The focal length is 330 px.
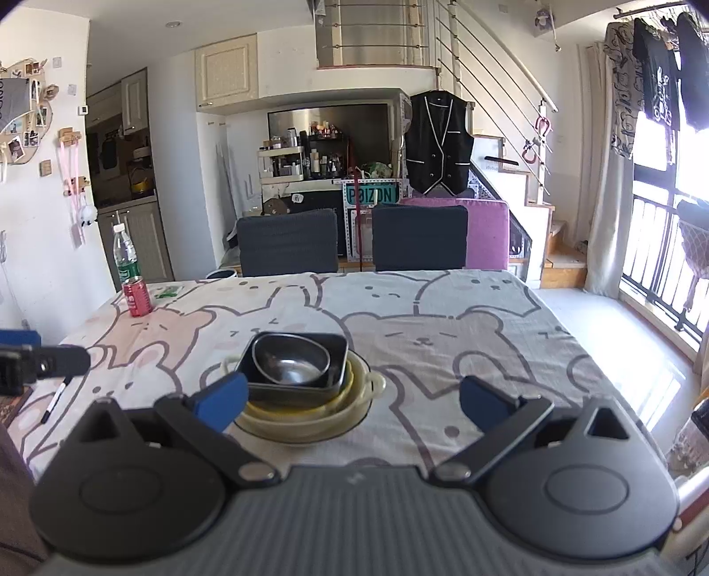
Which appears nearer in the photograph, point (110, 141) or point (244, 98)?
point (244, 98)

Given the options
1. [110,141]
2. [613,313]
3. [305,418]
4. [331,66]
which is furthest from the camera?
[110,141]

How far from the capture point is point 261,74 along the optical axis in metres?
1.750

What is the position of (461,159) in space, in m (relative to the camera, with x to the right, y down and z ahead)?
(0.707, -0.941, 1.973)

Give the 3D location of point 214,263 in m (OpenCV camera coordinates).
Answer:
(-1.101, -0.291, 2.414)

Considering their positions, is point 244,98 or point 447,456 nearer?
point 447,456

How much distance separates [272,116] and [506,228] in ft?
6.499

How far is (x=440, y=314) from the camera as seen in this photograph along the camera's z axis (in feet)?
2.189

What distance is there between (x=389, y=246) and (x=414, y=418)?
3.169 ft

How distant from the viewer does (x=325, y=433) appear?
35.4cm

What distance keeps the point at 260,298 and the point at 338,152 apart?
72.90 inches

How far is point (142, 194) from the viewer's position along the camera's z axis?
2179mm

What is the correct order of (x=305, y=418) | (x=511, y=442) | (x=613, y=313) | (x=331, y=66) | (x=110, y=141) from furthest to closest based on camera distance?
(x=110, y=141)
(x=613, y=313)
(x=331, y=66)
(x=305, y=418)
(x=511, y=442)

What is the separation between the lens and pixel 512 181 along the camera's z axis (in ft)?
6.864

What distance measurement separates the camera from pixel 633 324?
1846 mm

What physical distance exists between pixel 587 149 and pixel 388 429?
324.0 centimetres

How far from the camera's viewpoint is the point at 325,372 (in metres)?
0.375

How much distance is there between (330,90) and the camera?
1842mm

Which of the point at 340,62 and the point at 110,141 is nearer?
the point at 340,62

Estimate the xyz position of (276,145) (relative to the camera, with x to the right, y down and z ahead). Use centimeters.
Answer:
(-56.7, -112.6, 215.3)

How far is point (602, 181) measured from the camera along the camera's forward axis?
2054 millimetres

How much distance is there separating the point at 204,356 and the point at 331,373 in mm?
308

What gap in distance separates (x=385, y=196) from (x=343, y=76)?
889mm
